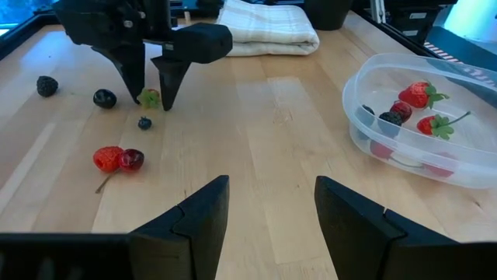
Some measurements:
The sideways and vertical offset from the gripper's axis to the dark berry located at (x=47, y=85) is twenty-eight centimetres left and one centimetre up.
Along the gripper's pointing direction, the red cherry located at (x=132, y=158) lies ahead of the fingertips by twelve centimetres.
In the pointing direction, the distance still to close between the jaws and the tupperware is nine centimetres.
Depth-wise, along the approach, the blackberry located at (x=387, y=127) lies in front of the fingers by eleven centimetres.
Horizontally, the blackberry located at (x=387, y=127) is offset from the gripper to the right.
